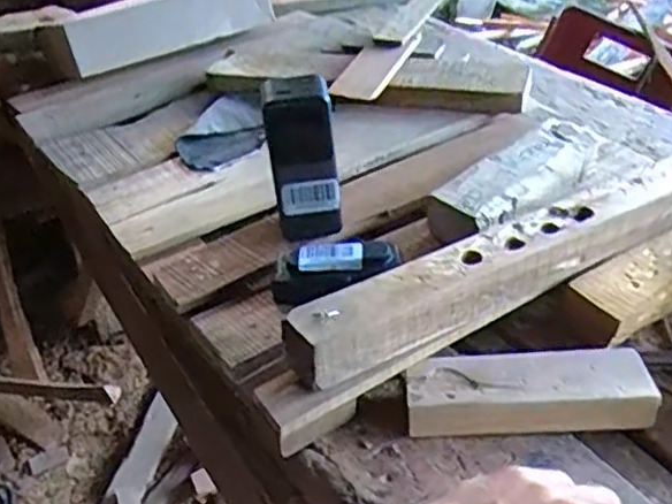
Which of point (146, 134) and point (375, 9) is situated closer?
point (146, 134)

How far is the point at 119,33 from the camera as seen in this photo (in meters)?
1.02

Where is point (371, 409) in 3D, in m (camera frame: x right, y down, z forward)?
(0.026, 0.117, 0.535)

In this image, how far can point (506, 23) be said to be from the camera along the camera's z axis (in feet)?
8.00

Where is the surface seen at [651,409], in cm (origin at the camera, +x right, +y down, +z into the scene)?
(21.9, 10.9, 49.9)

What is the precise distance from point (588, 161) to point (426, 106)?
0.20m

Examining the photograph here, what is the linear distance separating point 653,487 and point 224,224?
1.415 ft

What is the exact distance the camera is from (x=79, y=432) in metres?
1.39

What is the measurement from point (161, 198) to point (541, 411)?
16.82 inches

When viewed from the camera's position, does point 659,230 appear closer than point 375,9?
Yes

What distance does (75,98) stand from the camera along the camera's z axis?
0.88 m

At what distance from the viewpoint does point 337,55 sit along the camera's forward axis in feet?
2.94

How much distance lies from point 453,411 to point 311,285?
0.487 feet

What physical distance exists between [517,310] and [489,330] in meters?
0.04

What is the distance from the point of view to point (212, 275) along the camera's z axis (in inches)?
23.56

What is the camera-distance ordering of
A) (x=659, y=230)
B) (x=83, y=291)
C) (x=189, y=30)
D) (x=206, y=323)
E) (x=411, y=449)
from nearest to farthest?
1. (x=411, y=449)
2. (x=206, y=323)
3. (x=659, y=230)
4. (x=189, y=30)
5. (x=83, y=291)

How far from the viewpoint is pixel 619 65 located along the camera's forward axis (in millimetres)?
1775

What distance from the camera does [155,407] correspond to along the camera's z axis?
4.412 feet

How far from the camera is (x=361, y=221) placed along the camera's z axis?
65.4 cm

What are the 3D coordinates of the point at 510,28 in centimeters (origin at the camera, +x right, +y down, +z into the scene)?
(57.4, -73.7, 237.4)

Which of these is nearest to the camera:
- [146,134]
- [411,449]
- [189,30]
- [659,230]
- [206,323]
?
[411,449]

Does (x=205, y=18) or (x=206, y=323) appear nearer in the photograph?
(x=206, y=323)

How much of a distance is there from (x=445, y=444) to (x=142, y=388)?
105.8cm
